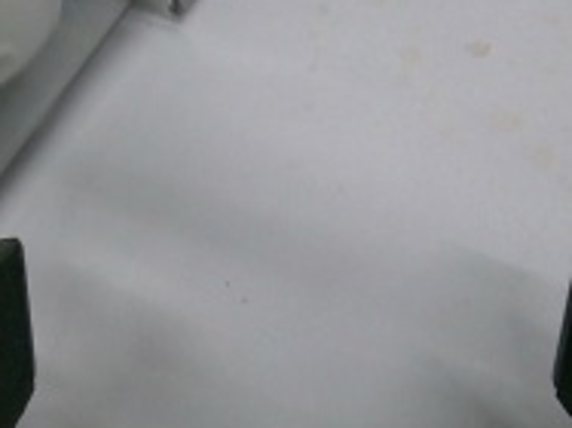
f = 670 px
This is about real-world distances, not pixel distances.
- distance between pixel column 478, row 261 and pixel column 515, row 62: 53 millimetres
- far object pixel column 160, row 175 vs pixel column 426, row 386: pixel column 160, row 175
- pixel column 478, row 261 depth estimate: 128 millimetres
- pixel column 426, row 386–pixel column 87, row 279 distance: 64 millimetres
- measured depth of pixel column 515, row 62: 155 millimetres
- larger camera distance pixel column 570, row 337 or pixel column 175, row 154: pixel column 175, row 154
